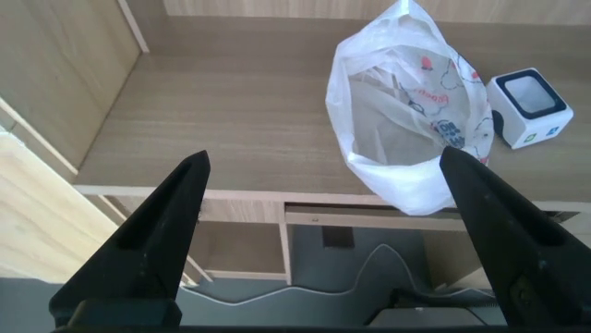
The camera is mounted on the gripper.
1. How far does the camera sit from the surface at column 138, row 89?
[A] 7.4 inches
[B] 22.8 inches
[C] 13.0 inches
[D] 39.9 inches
B
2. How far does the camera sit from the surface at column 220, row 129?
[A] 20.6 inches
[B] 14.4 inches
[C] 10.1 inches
A
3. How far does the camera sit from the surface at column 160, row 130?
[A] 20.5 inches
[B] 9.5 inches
A
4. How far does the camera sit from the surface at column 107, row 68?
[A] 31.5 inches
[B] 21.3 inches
B
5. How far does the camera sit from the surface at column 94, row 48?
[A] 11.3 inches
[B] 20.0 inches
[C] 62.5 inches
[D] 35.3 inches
B
